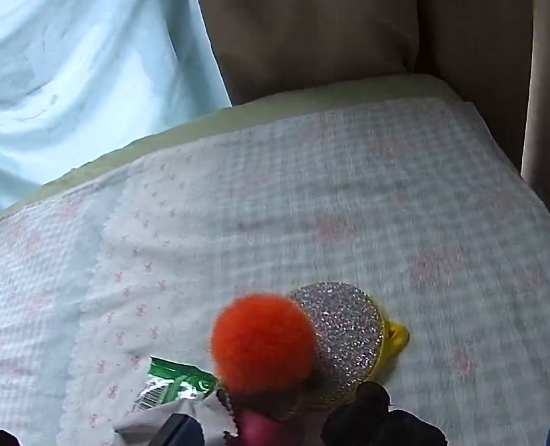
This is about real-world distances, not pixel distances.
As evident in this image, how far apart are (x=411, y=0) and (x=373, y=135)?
0.28 metres

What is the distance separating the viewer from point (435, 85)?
63.0 centimetres

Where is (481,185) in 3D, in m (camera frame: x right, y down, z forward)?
(0.216, -0.047, 0.397)

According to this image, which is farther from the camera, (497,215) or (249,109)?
(249,109)

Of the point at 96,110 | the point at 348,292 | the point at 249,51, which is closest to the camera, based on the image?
the point at 348,292

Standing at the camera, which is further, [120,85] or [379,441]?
[120,85]

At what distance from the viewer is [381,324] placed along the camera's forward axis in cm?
29.9

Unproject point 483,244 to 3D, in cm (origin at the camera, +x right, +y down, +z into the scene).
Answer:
(18.8, 1.5, 33.9)

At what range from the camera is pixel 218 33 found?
703 millimetres

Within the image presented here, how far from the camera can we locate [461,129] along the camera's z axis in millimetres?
480

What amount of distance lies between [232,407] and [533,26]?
0.71 metres

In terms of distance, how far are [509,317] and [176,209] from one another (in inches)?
16.53

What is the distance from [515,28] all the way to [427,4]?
0.15 m

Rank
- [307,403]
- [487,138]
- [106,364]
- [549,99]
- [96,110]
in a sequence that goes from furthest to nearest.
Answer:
[96,110], [549,99], [487,138], [106,364], [307,403]

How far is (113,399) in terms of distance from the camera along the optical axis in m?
0.36

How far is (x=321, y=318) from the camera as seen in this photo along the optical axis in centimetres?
31.9

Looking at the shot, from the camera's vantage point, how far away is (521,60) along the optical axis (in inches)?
23.10

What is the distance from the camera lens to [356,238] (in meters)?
0.40

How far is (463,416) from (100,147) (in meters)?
1.07

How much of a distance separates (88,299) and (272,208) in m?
0.26

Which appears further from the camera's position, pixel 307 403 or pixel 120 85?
pixel 120 85

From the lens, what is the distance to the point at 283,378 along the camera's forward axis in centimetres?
25.4

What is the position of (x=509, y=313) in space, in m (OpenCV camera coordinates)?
(0.185, 0.068, 0.280)
